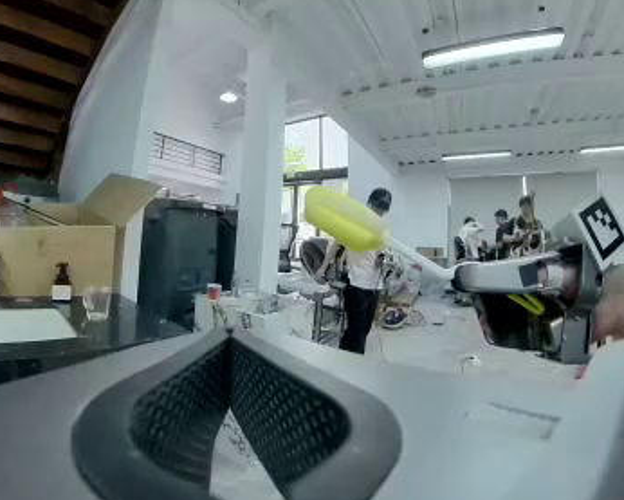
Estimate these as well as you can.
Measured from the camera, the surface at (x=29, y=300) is 59.7 cm away.
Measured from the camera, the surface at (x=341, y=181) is 536.6 cm away.
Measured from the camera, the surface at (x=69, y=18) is 88.6 cm away.
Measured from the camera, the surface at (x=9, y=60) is 78.3 cm away.
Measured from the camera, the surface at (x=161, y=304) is 139.3 cm away.
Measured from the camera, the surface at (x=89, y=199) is 107.4 cm away.
